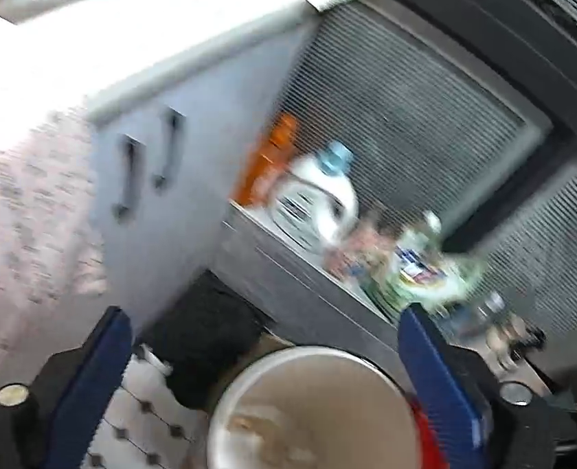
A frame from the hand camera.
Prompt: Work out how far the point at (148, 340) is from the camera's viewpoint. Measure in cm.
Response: It's about 105.6 centimetres away.

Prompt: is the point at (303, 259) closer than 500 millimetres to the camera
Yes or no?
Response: No.

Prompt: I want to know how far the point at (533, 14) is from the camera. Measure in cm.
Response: It's roughly 52.1 centimetres from the lens.

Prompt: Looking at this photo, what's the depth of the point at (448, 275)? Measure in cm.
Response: Around 80.9 centimetres.

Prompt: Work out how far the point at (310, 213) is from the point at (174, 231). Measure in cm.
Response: My estimate is 31.0 centimetres.

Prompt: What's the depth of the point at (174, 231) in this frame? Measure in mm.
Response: 683 millimetres or so.

